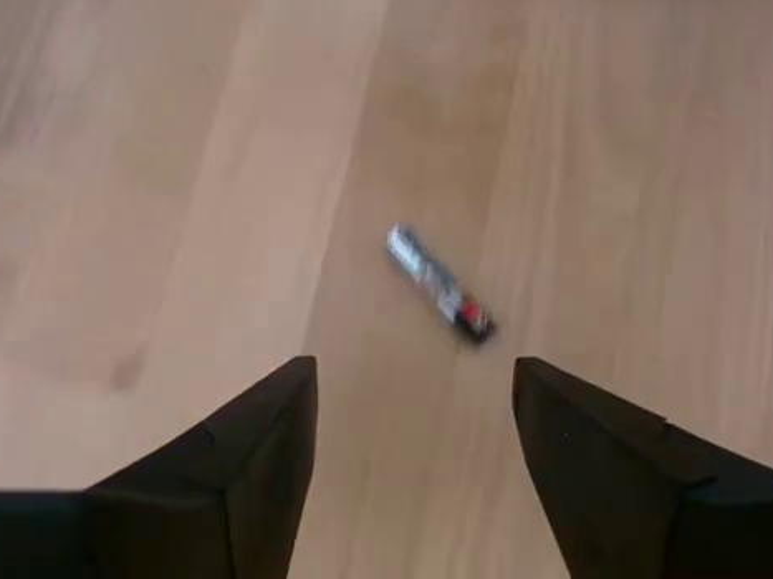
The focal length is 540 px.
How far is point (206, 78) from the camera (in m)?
0.176
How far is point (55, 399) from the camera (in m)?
0.163
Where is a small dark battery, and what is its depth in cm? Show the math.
Position in the image: (460, 308)
Endpoints: (390, 231), (487, 338)
Apparent span = √((487 − 390)² + (338 − 231)²) = 144 px
Physical span ≈ 4.4 cm
Distance = focal length × physical span / apparent span = 540 × 4.4 / 144 = 16.5 cm
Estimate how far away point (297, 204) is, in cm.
17.0
